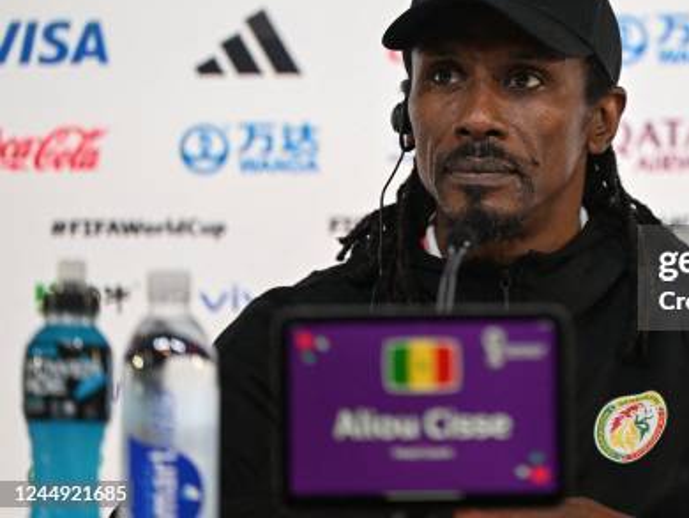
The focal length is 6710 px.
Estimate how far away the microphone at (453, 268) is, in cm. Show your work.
Edges: (465, 225), (442, 311)
True span parallel to the image plane ≈ 6.6 cm
Apparent span = sqrt((465 - 442)^2 + (311 - 225)^2) = 89 px
Distance from the camera = focal length * true span / apparent span = 6710 * 6.6 / 89 = 497.6 cm
